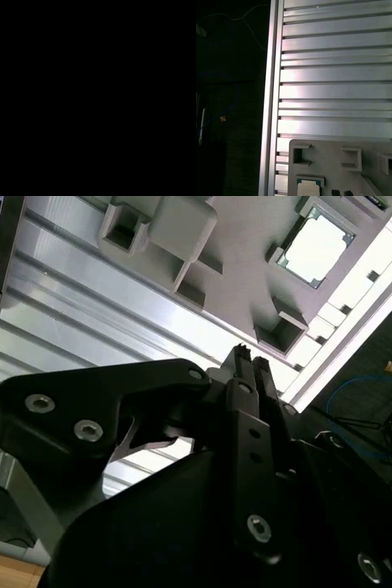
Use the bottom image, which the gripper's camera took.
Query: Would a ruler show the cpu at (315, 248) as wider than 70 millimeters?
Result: no
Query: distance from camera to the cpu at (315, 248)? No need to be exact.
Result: 11 inches
